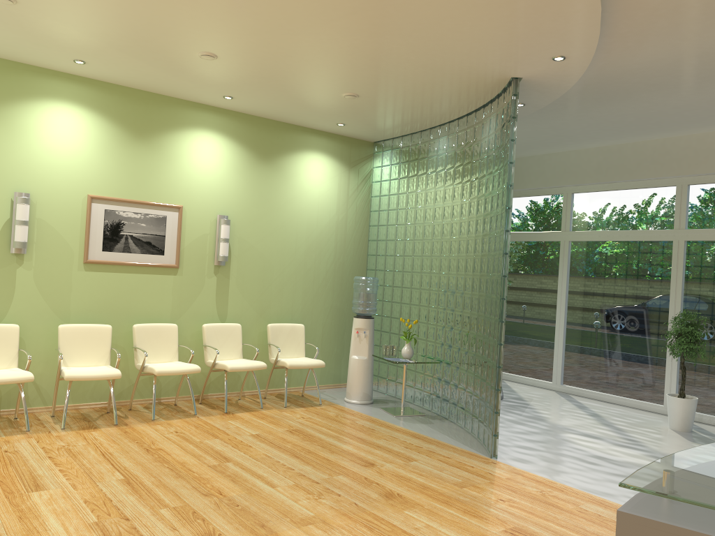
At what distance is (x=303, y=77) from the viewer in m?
5.81

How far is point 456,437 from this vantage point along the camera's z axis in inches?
239

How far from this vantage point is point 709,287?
295 inches

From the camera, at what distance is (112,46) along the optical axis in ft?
17.3

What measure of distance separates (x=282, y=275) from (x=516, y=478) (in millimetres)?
3872

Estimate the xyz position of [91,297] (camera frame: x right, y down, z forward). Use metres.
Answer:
(-2.72, 0.30, 6.33)

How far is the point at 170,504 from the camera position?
3.96 m

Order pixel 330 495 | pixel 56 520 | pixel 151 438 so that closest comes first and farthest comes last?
pixel 56 520 < pixel 330 495 < pixel 151 438

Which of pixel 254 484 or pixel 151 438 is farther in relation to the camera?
pixel 151 438

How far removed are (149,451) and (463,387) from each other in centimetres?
315

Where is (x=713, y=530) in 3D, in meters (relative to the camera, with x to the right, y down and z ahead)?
(0.73, 0.54, 1.27)

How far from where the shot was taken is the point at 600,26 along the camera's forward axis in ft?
15.1

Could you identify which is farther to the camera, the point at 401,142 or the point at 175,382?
the point at 401,142

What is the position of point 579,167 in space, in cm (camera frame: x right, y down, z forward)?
(317, -144, 882)

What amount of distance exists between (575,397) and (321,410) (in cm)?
385

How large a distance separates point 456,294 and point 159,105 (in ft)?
12.5

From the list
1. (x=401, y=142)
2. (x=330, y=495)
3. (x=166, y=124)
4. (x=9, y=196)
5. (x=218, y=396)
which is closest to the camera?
(x=330, y=495)

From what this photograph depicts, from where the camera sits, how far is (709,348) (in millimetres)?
7442

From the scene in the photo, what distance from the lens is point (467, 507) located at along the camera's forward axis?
424cm

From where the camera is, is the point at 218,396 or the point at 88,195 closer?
the point at 88,195

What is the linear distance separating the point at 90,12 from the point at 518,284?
7166 mm

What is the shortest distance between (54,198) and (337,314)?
3688 mm

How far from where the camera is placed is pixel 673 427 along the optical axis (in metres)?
6.97
